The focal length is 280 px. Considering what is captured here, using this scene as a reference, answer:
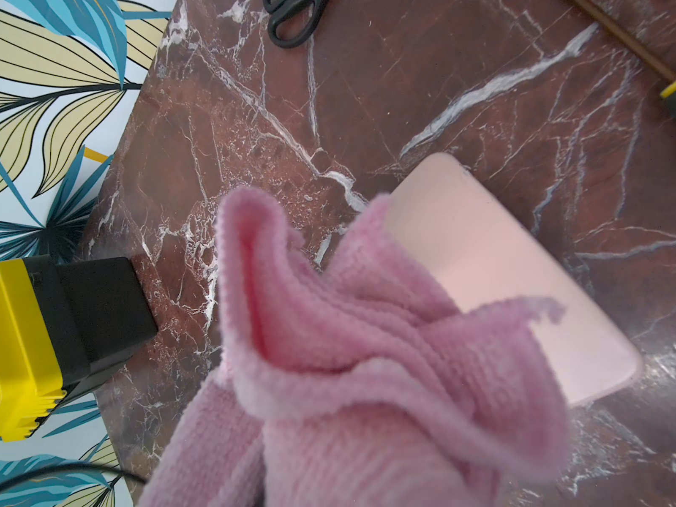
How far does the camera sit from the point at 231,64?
0.995ft

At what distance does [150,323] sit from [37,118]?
0.313 metres

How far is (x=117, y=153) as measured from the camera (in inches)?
17.51

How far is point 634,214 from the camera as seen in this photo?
6.91 inches

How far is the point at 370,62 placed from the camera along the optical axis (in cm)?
23.3

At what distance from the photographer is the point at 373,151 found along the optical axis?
0.798 ft

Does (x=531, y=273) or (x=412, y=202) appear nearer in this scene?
(x=531, y=273)

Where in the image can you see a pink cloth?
(359, 373)

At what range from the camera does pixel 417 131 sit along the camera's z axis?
224mm

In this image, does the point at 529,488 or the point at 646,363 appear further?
the point at 529,488

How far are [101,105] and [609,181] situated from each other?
581mm

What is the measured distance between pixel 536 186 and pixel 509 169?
2.0 cm

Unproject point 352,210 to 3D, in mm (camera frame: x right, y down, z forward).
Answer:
(13, -37, 260)

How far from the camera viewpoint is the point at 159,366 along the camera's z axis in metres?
0.474

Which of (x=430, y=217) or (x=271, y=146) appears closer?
(x=430, y=217)

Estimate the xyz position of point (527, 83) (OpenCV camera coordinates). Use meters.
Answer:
(0.121, -0.102, 0.189)

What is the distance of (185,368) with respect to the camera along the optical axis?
435 millimetres

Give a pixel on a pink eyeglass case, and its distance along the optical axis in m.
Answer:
(491, 264), 0.187 m

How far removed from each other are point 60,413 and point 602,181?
102.3 centimetres
